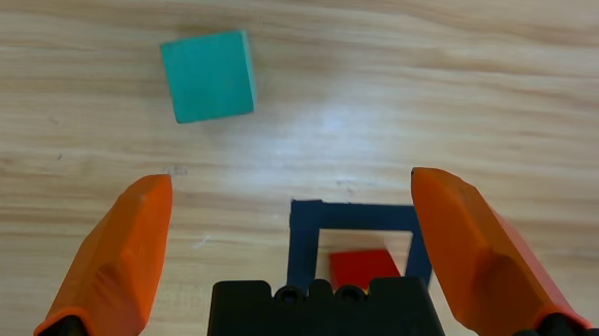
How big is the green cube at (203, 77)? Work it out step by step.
Actual size ≈ 4.2 cm
Opposite edges: (168, 84), (252, 69)
Size in pixels = sqrt((252 - 168)^2 + (84 - 69)^2) = 85 px
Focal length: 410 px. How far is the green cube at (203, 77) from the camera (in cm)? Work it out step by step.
Distance = focal length * actual size / size in pixels = 410 * 4.2 / 85 = 20.3 cm
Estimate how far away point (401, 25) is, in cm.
22.8
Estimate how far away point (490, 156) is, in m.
0.254
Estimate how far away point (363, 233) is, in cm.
27.2
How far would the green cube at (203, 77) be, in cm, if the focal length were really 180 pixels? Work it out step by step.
Distance = focal length * actual size / size in pixels = 180 * 4.2 / 85 = 8.9 cm
